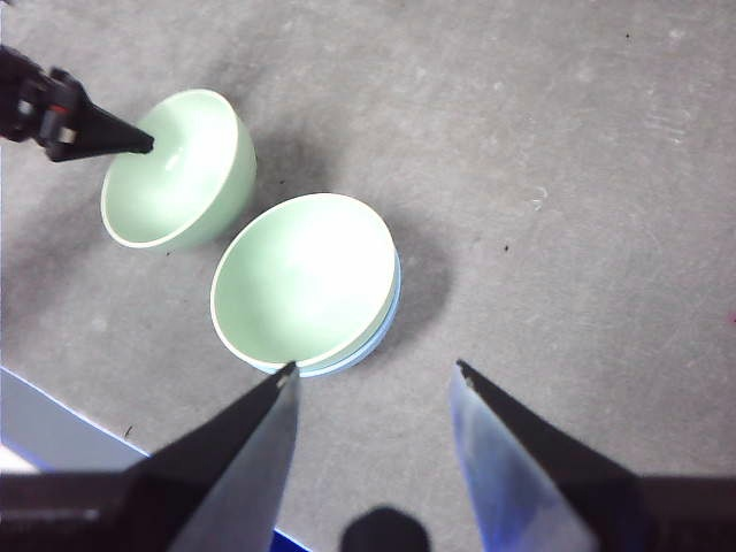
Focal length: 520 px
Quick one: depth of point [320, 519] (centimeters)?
35.5
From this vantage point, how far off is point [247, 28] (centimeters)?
59.0
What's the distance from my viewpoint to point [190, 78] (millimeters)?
575
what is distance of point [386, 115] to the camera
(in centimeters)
49.2
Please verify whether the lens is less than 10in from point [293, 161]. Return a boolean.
false
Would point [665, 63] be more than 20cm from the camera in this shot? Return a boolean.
true
